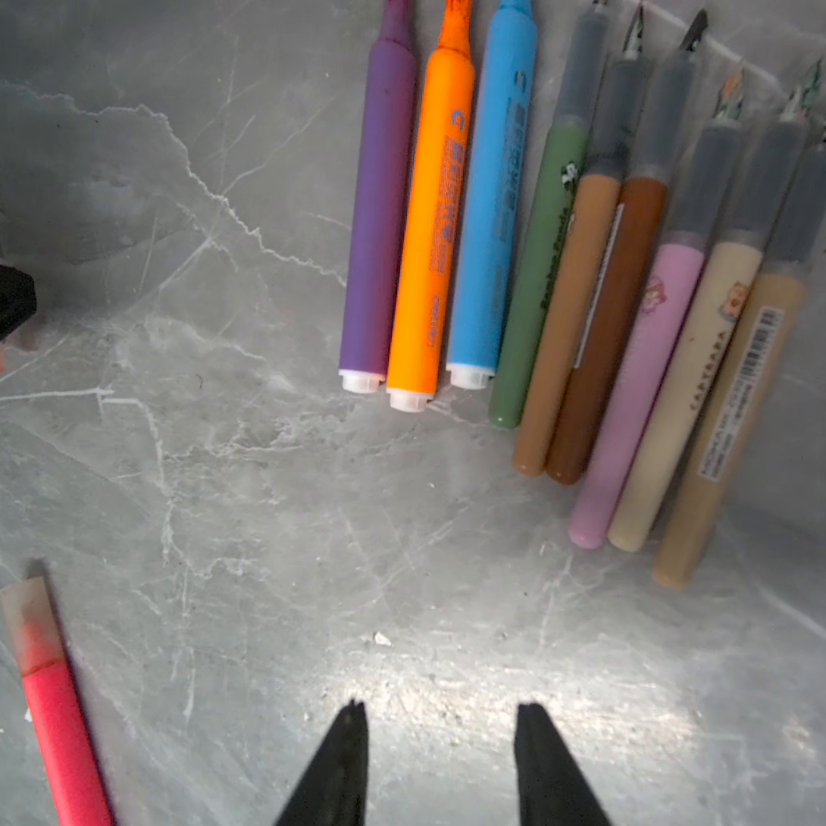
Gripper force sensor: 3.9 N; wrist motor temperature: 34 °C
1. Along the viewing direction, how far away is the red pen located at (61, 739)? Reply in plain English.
It's about 20.8 cm away.
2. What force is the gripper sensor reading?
The gripper force sensor reads 3.9 N.
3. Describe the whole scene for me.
Purple, orange and blue markers lie beside a group of slimmer pens in green, browns, pink and beige at the top right of a grey surface with white veins. A pinkish-red marker with a translucent cap lies by itself at the lower left, and part of a black object shows at the left edge. Two dark gripper tips reach in from the bottom, and light reflects off the surface near them.
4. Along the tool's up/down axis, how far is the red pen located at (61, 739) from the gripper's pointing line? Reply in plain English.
It's 10.9 cm down.
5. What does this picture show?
It shows a row of colourful markers and pens on a grey marble-patterned surface, with a pinkish-red marker lying apart from them and dark gripper tips at the bottom edge.
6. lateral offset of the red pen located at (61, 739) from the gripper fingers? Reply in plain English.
15.2 cm to the left to line up with the red pen located at (61, 739).
